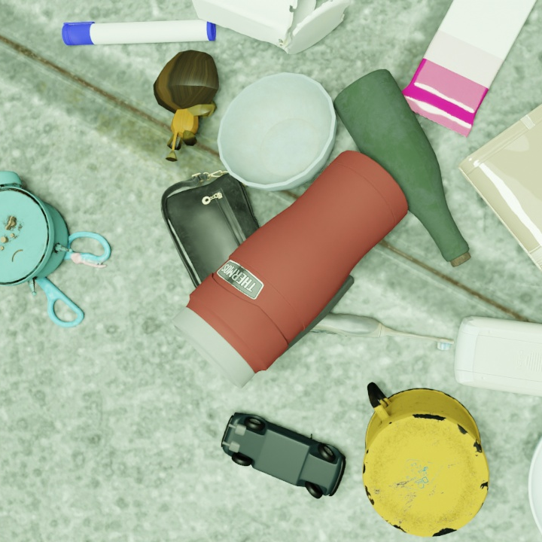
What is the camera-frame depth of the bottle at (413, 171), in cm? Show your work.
Edges: (355, 80), (463, 263)
Real span parallel to the image plane ≈ 17.9 cm
Span in the image = √((463 - 355)² + (263 - 80)²) = 212 px
Focal length ≈ 690 px
Depth = focal length · real span / span in the image = 690 · 17.9 / 212 = 58.3 cm
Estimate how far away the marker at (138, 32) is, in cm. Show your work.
Edges: (61, 34), (216, 30)
Real span parallel to the image plane ≈ 14.1 cm
Span in the image = √((216 - 61)² + (34 - 30)²) = 155 px
Depth = focal length · real span / span in the image = 690 · 14.1 / 155 = 62.8 cm
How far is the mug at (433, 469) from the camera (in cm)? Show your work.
Edges: (425, 388), (425, 536)
Real span parallel to the image plane ≈ 12.2 cm
Span in the image = 536 - 388 = 148 px
Depth = focal length · real span / span in the image = 690 · 12.2 / 148 = 56.9 cm
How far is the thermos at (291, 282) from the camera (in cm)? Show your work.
Edges: (202, 355), (390, 173)
Real span parallel to the image plane ≈ 21.4 cm
Span in the image = √((390 - 202)² + (355 - 173)²) = 262 px
Depth = focal length · real span / span in the image = 690 · 21.4 / 262 = 56.4 cm
